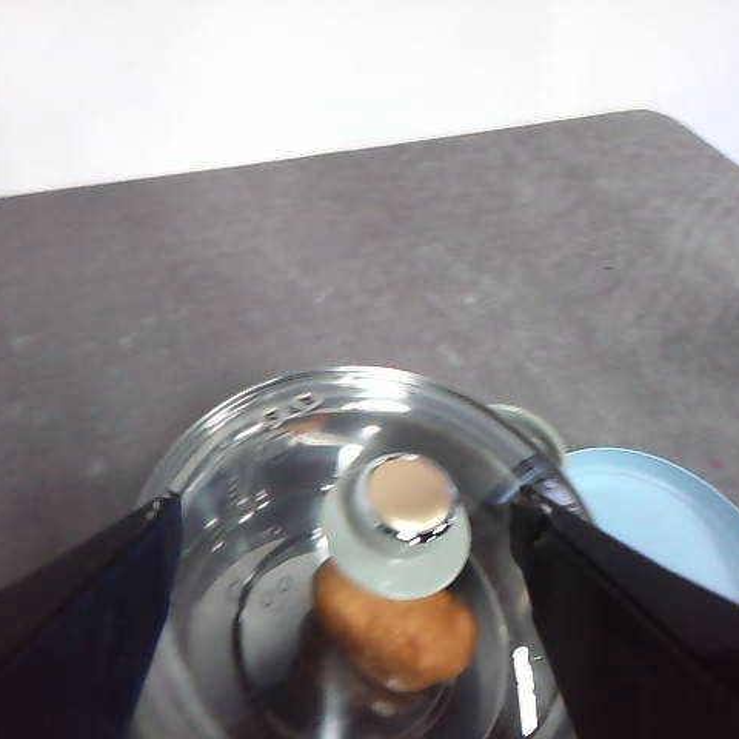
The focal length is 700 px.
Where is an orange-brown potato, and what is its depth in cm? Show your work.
Pixel: (410, 645)
Edge pixels: (315, 613), (472, 654)
Apparent size = √((472 − 315)² + (654 − 613)²) = 162 px
Actual size ≈ 8.4 cm
Distance from the camera = focal length × actual size / apparent size = 700 × 8.4 / 162 = 36.3 cm
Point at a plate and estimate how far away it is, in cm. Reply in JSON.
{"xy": [647, 501], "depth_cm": 57.0}
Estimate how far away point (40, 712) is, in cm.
8.3
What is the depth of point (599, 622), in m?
0.097
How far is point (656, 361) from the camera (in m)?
0.702
